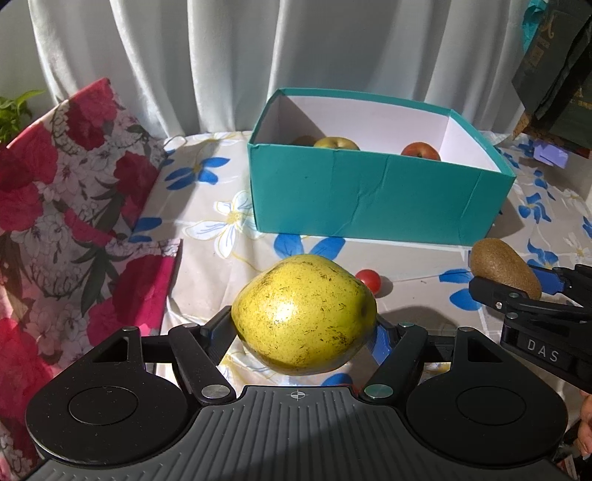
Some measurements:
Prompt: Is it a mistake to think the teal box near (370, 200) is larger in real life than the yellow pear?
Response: No

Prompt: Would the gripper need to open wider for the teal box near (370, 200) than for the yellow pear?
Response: Yes

